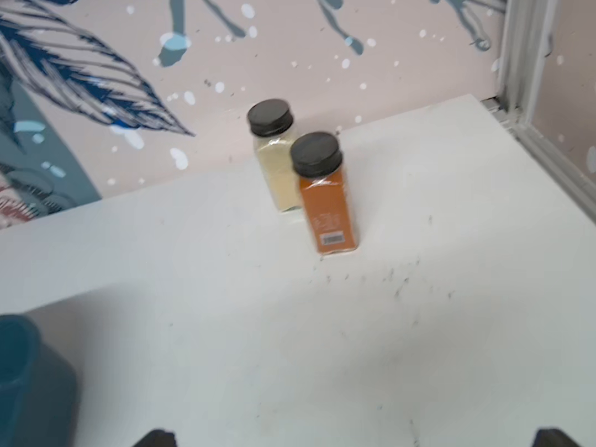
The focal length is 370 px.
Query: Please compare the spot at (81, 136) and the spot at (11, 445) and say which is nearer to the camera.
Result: the spot at (11, 445)
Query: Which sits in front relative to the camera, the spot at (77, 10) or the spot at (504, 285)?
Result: the spot at (504, 285)
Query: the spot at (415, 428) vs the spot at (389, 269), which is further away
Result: the spot at (389, 269)
